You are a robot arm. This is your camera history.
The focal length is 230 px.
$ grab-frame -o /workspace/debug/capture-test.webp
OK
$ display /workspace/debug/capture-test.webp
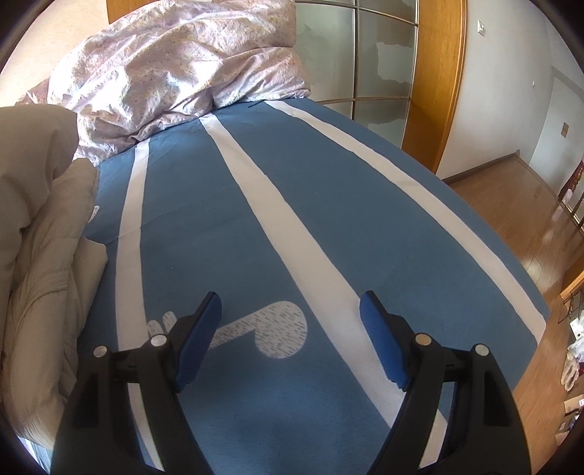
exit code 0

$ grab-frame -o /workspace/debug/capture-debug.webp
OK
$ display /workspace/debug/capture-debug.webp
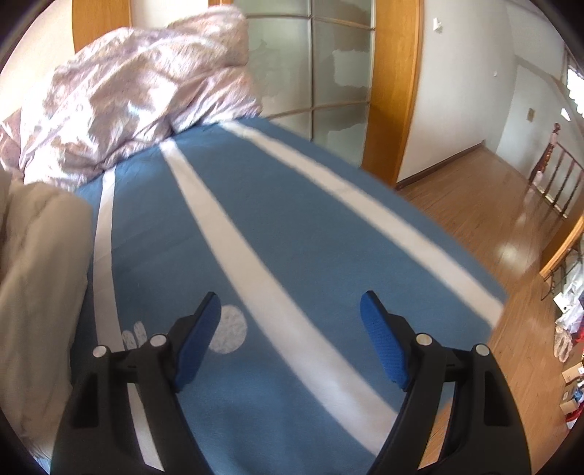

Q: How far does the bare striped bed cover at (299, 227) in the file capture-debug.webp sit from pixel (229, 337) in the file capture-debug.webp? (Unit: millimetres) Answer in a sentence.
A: My estimate is 106 mm.
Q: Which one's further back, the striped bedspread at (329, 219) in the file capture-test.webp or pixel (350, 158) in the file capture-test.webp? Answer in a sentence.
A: Pixel (350, 158) in the file capture-test.webp is further away.
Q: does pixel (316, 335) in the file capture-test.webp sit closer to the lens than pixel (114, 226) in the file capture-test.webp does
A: yes
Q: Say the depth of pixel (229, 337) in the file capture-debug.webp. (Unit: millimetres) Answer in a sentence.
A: That's 129 mm.
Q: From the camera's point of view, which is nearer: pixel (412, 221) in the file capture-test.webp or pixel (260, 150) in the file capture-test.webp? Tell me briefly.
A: Pixel (412, 221) in the file capture-test.webp, I think.
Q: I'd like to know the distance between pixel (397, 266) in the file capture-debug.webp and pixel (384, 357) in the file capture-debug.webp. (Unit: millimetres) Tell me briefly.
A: About 98 mm, straight-line.
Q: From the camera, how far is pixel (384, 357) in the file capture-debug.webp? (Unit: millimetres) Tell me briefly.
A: 76 mm, roughly.
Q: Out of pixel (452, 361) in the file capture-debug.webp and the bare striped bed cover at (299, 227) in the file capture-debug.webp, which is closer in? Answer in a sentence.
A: Pixel (452, 361) in the file capture-debug.webp is closer.
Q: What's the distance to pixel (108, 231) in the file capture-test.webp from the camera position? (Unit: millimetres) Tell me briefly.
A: 176 mm.
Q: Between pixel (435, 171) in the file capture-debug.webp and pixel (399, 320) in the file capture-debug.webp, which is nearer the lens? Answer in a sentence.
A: Pixel (399, 320) in the file capture-debug.webp is nearer the lens.
